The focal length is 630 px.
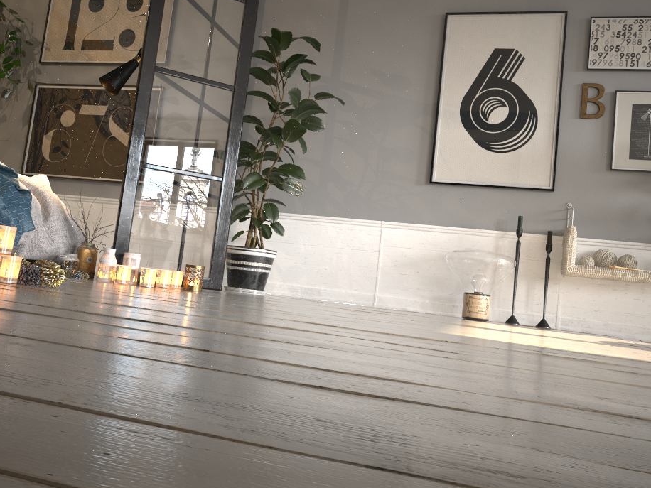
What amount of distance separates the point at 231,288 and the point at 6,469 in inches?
145

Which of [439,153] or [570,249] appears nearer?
[570,249]

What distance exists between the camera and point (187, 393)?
0.66 metres

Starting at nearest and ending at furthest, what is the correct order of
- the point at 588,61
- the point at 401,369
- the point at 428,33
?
1. the point at 401,369
2. the point at 588,61
3. the point at 428,33

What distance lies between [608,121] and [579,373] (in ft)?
10.4

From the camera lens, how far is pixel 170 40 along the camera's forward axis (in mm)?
3530

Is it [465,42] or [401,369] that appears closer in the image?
[401,369]

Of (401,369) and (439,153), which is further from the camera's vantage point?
(439,153)

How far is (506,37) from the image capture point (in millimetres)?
4296

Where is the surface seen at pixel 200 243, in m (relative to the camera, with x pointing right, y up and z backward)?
(-0.73, 0.00, -3.62)

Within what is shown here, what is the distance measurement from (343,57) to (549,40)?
1432mm

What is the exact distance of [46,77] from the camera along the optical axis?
209 inches

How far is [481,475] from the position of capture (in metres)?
0.49

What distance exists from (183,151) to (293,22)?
1.76 meters

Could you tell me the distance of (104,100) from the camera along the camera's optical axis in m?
5.10

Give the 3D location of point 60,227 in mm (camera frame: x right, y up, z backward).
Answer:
(-1465, 90, -3447)

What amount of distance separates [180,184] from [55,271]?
1439 mm

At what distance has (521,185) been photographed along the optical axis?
4.19 meters

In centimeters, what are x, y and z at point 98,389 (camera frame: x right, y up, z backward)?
(-22, -14, -63)

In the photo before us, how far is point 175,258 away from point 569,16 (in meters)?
3.05

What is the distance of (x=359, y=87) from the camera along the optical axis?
15.0 ft

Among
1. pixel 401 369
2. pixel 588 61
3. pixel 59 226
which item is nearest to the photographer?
pixel 401 369

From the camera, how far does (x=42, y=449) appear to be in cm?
43
